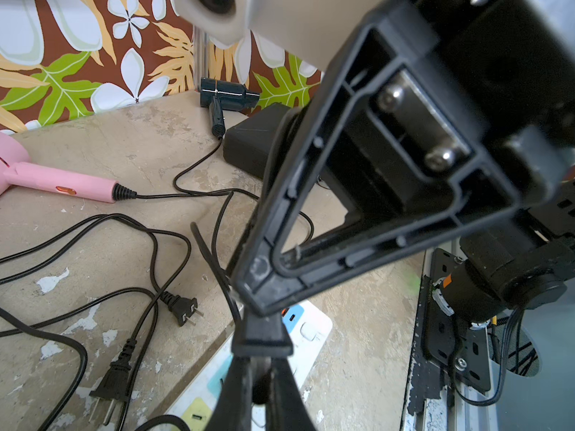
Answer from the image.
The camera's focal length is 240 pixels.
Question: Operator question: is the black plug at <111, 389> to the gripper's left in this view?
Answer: Yes

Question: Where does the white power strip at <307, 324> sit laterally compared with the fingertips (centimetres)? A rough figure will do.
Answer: 5 centimetres right

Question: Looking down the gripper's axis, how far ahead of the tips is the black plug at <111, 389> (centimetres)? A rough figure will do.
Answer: Roughly 6 centimetres

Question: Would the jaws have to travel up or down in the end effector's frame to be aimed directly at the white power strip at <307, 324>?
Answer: Down

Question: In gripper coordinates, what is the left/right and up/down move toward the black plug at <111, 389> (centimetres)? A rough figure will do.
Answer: 13 centimetres left / 13 centimetres down

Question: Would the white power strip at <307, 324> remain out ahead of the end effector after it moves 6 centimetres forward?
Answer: Yes

